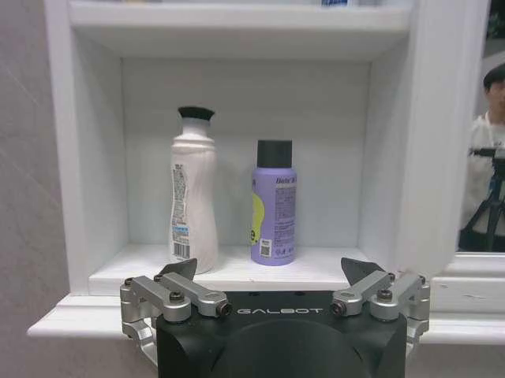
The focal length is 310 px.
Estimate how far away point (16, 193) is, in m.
0.361
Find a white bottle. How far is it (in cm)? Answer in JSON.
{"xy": [193, 205], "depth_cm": 26.9}
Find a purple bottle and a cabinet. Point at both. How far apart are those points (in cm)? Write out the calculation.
Purple bottle: pixel (273, 202), depth: about 29.1 cm
Cabinet: pixel (237, 271), depth: about 28.9 cm
Offset in the image plane: about 7.2 cm
Depth offset = 29.1 - 28.9 = 0.2 cm
Total distance = sqrt(offset in the image plane^2 + depth offset^2) = sqrt(7.2^2 + 0.2^2) = 7.2 cm
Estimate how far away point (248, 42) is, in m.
0.270
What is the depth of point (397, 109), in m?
0.257
